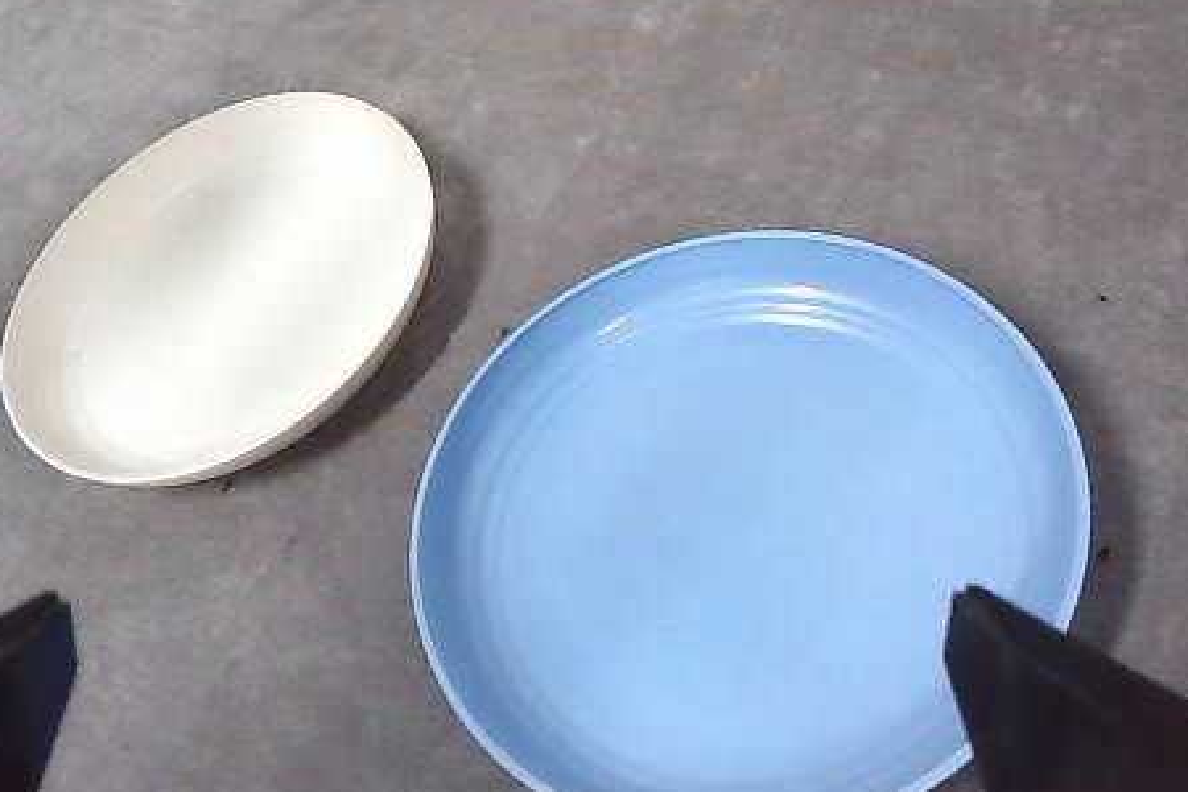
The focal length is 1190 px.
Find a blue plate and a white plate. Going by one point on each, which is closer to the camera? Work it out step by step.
Blue plate: pixel (714, 492), depth: about 37.7 cm
White plate: pixel (233, 281), depth: about 51.9 cm
Depths: 37.7 < 51.9
Answer: blue plate
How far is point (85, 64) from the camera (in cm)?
67.1
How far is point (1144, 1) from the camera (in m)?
0.43
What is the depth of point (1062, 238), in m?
0.39
